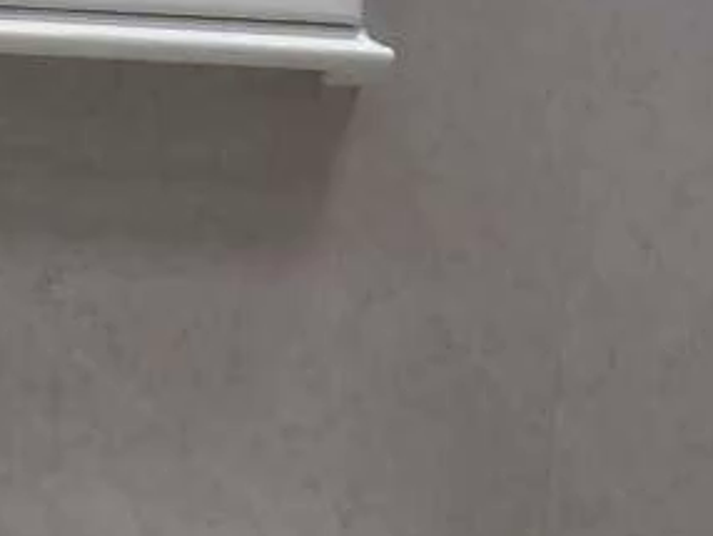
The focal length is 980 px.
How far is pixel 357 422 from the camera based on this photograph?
743mm

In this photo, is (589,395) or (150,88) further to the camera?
(589,395)

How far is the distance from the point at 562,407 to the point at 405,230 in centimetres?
18.8

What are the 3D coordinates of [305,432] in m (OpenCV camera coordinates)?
(-0.040, 0.127, 0.738)

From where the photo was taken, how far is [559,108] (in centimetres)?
74.4

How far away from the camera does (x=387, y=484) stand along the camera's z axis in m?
0.751

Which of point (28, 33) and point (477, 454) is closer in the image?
point (28, 33)

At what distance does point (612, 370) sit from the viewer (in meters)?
0.769

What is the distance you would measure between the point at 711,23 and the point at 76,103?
1.531 feet

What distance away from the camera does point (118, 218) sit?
704 mm

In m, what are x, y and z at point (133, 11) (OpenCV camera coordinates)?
(-0.132, -0.150, 0.586)

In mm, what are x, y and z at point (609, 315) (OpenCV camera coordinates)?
(194, 38, 764)

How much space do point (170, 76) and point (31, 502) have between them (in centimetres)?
33.3

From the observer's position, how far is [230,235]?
2.351 ft

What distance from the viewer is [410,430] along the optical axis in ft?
2.460

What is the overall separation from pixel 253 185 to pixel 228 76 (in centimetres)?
7.9

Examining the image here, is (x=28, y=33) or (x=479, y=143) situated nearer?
(x=28, y=33)

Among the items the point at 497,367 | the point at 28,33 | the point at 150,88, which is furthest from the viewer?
the point at 497,367

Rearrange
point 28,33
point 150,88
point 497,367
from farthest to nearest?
point 497,367 → point 150,88 → point 28,33

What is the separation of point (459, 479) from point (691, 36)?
37.4cm

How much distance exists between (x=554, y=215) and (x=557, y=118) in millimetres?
71

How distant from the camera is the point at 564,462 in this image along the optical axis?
0.770 meters

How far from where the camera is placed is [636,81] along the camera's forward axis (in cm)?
75.0
